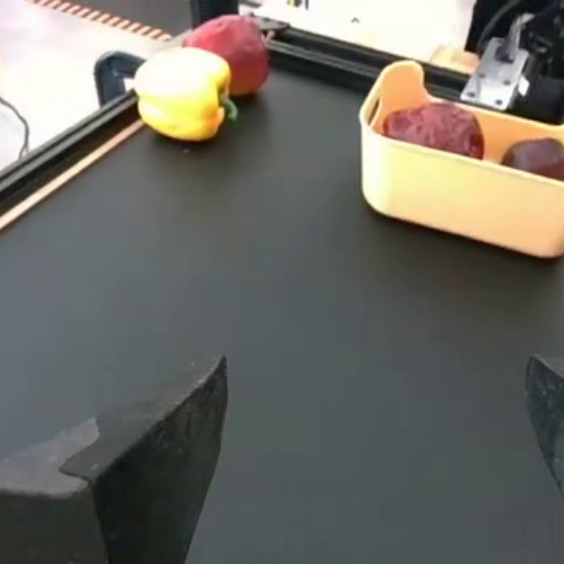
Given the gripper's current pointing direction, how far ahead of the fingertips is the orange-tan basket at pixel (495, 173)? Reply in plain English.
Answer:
The fingertips would draw even with the orange-tan basket after a forward move of 275 mm.
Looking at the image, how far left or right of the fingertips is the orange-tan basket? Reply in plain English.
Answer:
Taken left-right from the claw, the orange-tan basket is located 106 mm right.
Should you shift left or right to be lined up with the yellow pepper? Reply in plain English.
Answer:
With respect to the fingers, the yellow pepper is located on the left.
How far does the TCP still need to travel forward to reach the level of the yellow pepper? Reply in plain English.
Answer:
Only counting the approach direction, the yellow pepper is forward of the fingertip plane by 371 mm.
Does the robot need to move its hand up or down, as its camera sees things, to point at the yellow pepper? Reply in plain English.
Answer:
The gripper, to aim squarely at the yellow pepper, must move in the image up.
